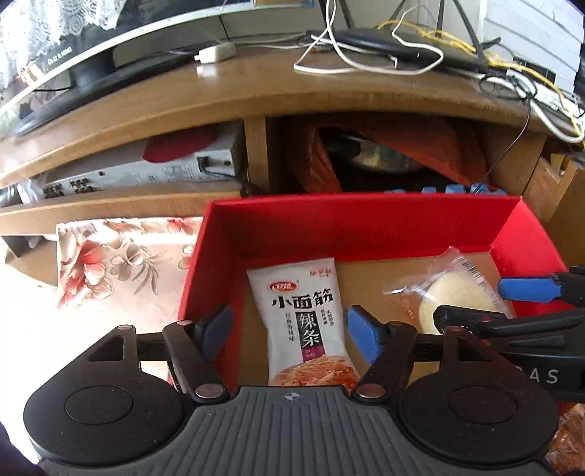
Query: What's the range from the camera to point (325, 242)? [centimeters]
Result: 22.2 cm
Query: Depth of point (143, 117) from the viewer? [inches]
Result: 7.0 in
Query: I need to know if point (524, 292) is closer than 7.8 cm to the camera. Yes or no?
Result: no
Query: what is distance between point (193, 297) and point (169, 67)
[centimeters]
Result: 37.7 cm
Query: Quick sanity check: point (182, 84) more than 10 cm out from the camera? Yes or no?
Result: yes
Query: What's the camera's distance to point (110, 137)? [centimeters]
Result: 18.2 cm
